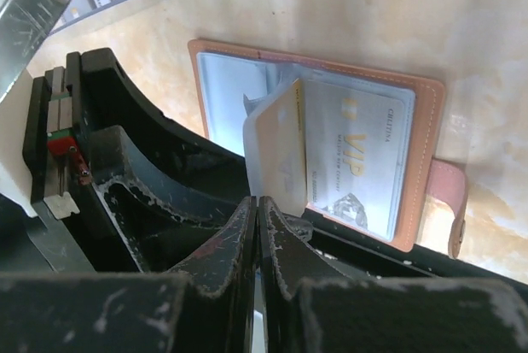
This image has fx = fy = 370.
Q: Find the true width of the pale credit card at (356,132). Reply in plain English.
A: The pale credit card at (356,132) is approximately 58 mm in width.
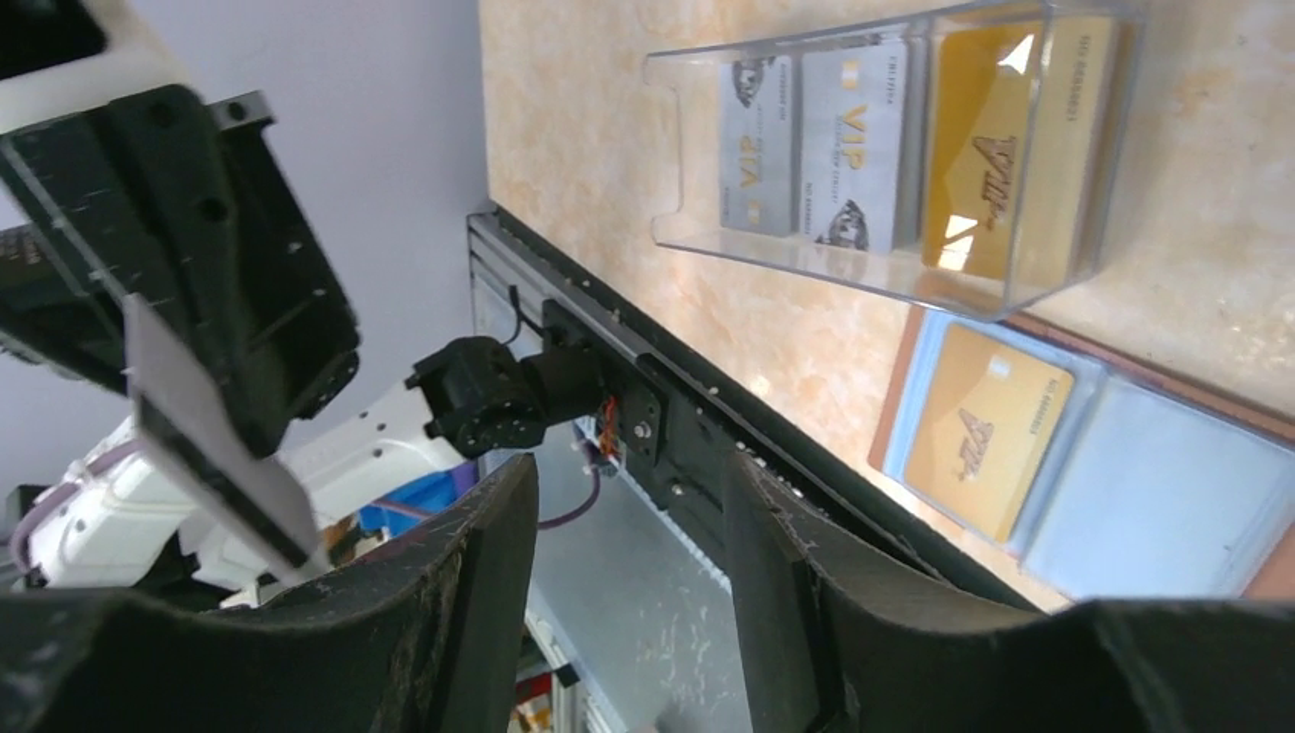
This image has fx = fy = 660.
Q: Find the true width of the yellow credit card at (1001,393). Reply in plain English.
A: The yellow credit card at (1001,393) is approximately 51 mm in width.
